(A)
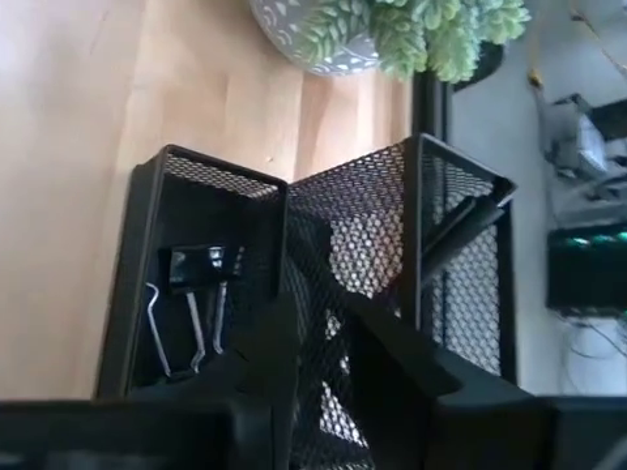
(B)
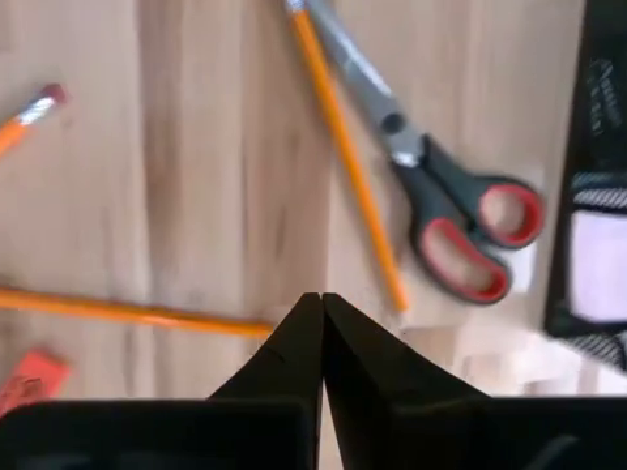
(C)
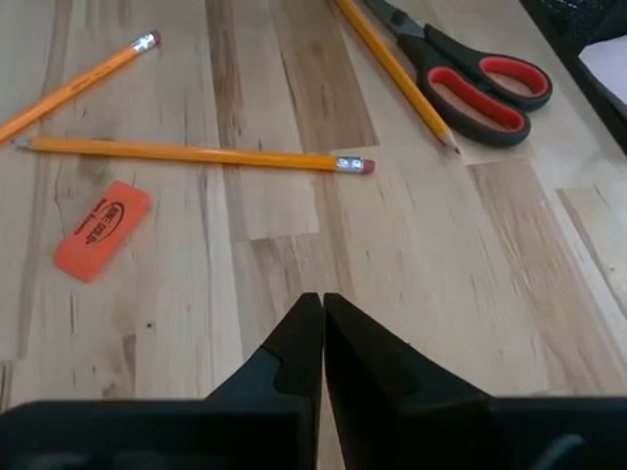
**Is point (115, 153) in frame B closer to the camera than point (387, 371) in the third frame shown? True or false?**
False.

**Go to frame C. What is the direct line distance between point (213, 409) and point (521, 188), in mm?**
233

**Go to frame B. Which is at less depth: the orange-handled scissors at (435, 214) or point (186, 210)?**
point (186, 210)

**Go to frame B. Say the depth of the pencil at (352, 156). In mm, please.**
203

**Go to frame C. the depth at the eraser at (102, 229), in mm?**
189

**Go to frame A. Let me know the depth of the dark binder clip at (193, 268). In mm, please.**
165

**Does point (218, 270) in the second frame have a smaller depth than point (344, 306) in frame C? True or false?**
False.

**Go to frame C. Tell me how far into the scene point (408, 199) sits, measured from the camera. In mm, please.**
220

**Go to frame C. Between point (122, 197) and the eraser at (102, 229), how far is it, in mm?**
18

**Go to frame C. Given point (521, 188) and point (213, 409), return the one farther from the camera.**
point (521, 188)

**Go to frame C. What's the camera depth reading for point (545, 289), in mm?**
205

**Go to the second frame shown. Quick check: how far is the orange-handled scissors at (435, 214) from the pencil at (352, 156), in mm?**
54

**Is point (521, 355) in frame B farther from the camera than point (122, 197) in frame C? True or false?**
True.

